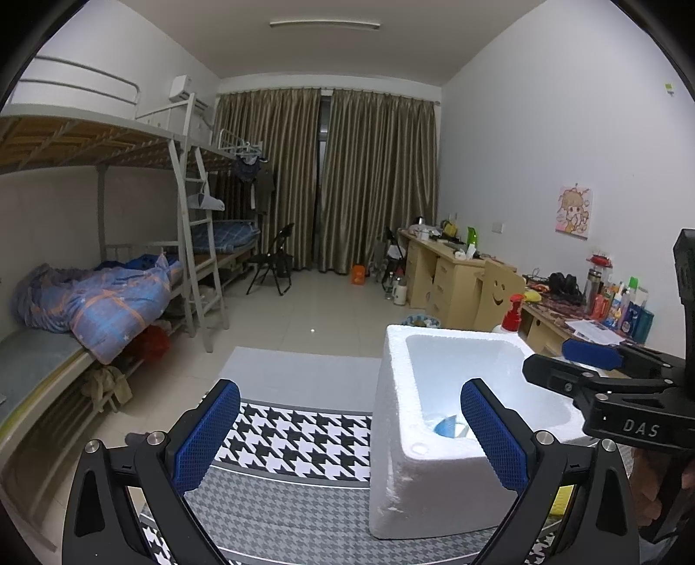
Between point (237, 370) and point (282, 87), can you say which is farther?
point (282, 87)

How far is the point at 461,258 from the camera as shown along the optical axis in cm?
175.8

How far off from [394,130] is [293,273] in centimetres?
253.5

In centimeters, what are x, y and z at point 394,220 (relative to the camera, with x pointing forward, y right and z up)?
(366.5, 63.2, 116.9)

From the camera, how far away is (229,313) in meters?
2.31

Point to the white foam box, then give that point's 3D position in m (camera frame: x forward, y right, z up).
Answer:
(434,469), at (0.134, 0.051, -0.101)

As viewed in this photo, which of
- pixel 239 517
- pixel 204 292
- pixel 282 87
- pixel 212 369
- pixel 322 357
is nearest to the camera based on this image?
pixel 239 517

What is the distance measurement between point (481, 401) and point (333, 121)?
13.037 feet

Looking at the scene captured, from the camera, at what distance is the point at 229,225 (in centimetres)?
316.7

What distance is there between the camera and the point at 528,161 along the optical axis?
1.51 meters

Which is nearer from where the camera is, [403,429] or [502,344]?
[403,429]

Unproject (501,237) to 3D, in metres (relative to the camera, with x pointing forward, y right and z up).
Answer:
(2.004, 1.312, 0.566)

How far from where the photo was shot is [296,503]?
22.6 centimetres

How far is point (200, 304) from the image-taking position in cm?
158.1

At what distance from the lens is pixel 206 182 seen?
162.3cm

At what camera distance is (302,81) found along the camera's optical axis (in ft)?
9.38

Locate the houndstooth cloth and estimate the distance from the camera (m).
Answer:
[296, 438], 0.318 m

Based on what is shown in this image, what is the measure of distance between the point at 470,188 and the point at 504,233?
2.908 feet

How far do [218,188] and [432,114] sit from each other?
334.1 centimetres

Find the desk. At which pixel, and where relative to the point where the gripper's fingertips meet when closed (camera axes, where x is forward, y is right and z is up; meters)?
(299,370), offset (0.334, -0.089, -0.086)
